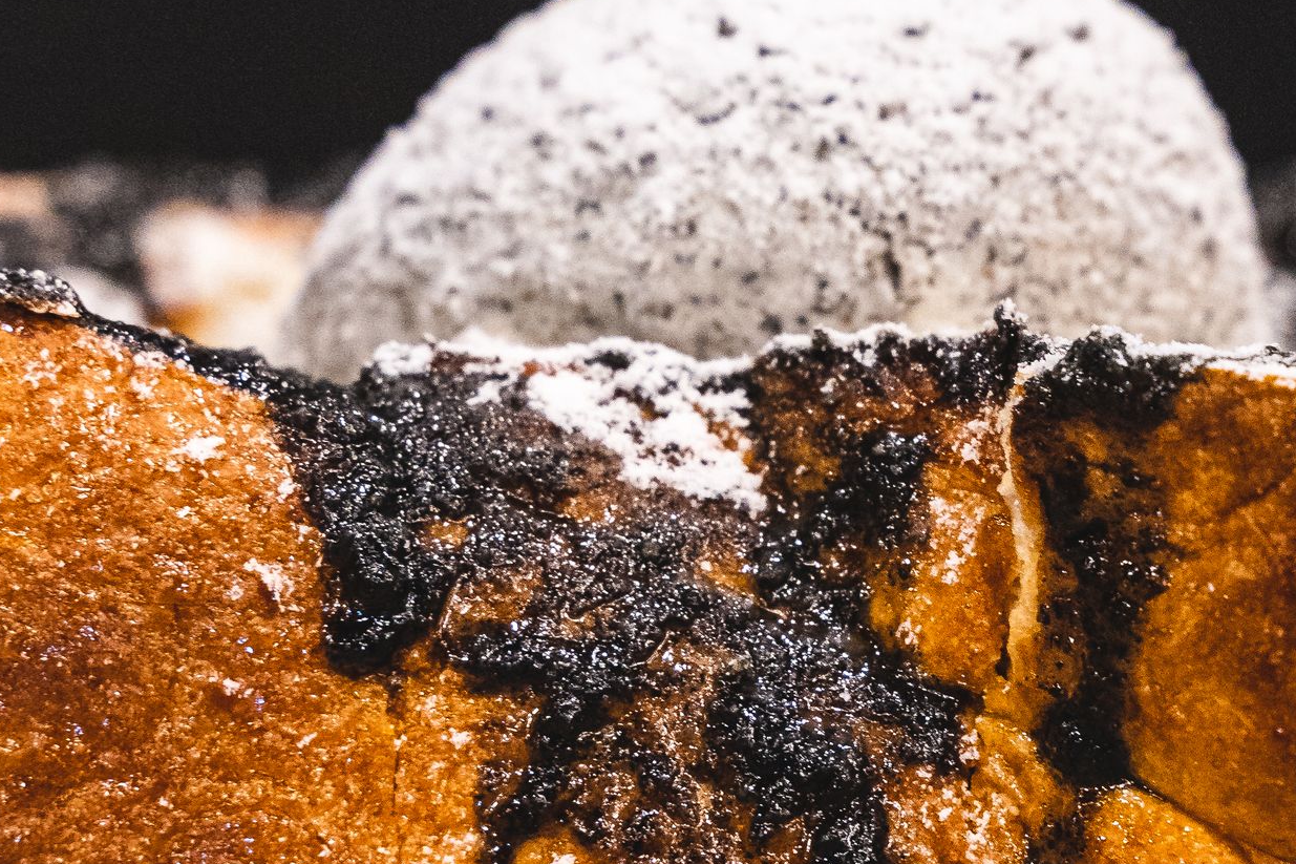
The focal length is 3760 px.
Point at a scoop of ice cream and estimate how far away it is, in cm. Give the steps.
Location: (798, 157)
Opposite edges: (334, 212), (1223, 126)
Apparent span = √((1223 − 334)² + (212 − 126)²) = 893 px
Physical span ≈ 5.7 cm
Depth = focal length × physical span / apparent span = 3760 × 5.7 / 893 = 24.0 cm
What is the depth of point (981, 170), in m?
0.24
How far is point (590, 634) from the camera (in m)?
0.20
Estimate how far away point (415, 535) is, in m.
0.20
